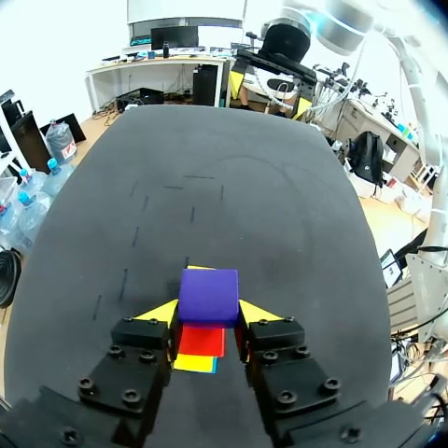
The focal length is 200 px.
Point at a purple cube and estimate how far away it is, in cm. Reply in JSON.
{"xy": [208, 302], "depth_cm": 9.8}
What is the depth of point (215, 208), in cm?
32.8
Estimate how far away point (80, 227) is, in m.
0.292
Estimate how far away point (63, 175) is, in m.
0.899
